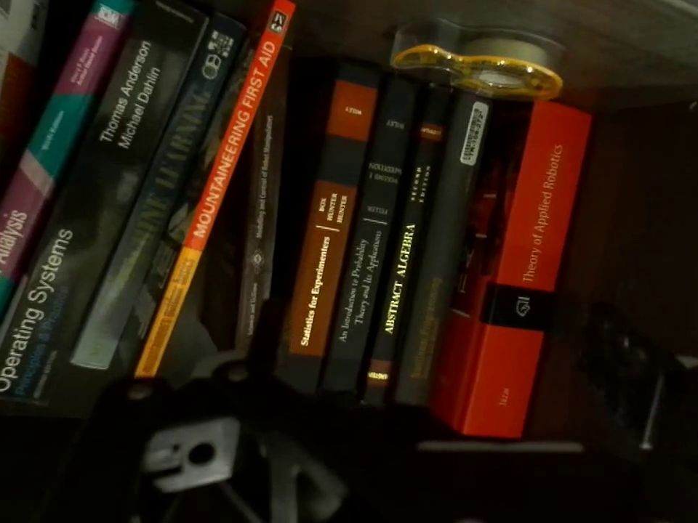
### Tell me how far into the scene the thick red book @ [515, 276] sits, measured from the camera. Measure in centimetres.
37.3 cm.

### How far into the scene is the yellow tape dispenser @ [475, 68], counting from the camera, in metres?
I'd say 0.276 m.

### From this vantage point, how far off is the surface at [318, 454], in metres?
Looks like 0.084 m.

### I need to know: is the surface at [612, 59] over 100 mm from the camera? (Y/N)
Y

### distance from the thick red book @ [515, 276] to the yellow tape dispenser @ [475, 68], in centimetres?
Approximately 15.5 cm.

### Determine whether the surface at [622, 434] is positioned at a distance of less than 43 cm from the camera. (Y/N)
Y

